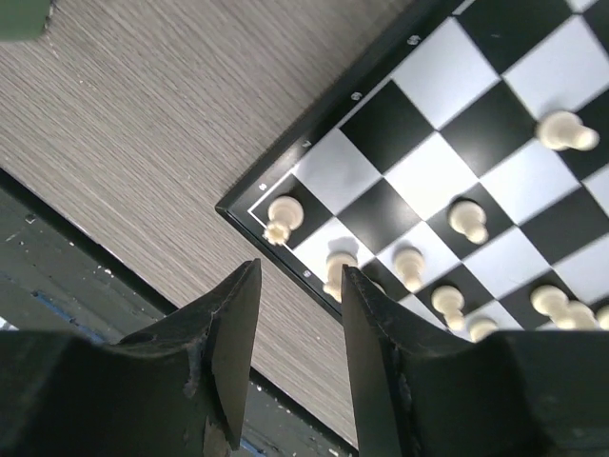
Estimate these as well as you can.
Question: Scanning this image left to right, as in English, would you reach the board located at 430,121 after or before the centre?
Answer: after

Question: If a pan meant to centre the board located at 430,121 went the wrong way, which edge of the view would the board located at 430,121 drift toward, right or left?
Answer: right

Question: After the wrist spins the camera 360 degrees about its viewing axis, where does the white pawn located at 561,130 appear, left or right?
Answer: right

